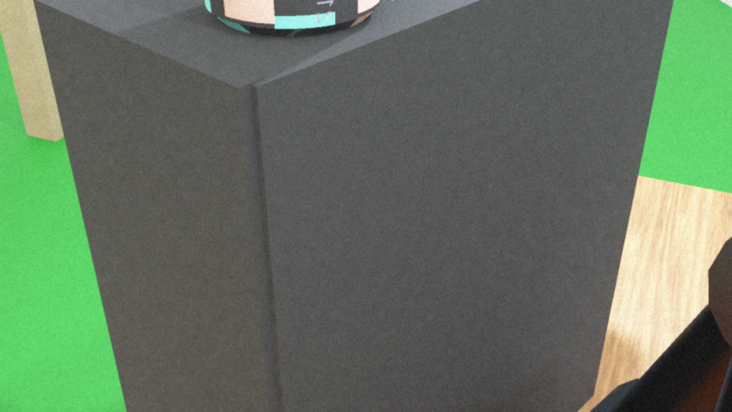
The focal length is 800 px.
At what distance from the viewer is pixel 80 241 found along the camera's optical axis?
7.838ft

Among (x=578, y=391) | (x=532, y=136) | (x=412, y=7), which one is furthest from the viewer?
(x=578, y=391)

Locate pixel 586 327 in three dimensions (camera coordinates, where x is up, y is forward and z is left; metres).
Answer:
(-0.108, 0.720, -0.198)

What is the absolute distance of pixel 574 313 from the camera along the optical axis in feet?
2.242

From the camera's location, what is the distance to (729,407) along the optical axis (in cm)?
40.9

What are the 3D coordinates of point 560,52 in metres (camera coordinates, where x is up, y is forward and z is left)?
(0.094, 0.496, -0.120)

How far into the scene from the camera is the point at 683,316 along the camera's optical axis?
912mm

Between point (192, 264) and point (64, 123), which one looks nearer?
point (192, 264)

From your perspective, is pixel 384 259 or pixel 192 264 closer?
pixel 192 264

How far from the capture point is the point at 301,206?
0.368m

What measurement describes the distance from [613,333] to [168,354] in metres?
0.569

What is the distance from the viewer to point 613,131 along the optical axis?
0.602 m

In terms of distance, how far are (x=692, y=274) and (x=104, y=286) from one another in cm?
73.5

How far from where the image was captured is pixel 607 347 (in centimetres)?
86.9

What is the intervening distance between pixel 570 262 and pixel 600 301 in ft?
0.347

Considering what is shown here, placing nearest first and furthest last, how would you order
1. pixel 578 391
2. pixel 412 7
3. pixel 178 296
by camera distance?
pixel 412 7
pixel 178 296
pixel 578 391

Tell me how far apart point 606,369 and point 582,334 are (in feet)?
0.480

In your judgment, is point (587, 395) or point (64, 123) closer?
point (64, 123)

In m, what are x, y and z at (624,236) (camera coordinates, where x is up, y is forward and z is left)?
(-0.027, 0.705, -0.227)

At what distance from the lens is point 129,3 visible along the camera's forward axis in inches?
16.12

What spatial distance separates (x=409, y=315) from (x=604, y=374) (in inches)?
17.06

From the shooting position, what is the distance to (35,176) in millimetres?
2715

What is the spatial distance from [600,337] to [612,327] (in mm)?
151
